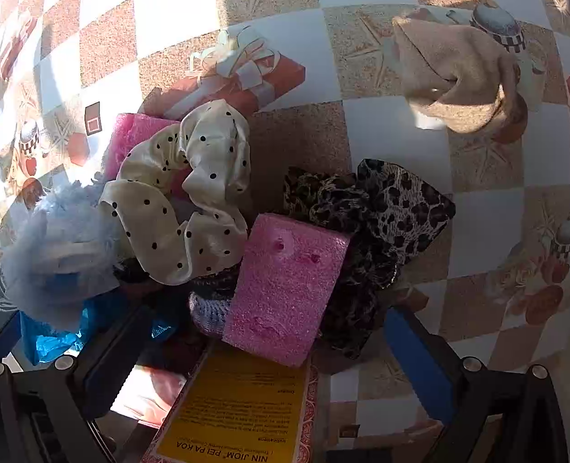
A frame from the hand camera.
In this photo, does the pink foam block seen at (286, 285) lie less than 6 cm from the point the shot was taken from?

No

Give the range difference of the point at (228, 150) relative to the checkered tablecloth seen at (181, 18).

-2.8 cm

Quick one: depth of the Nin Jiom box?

10.7 cm

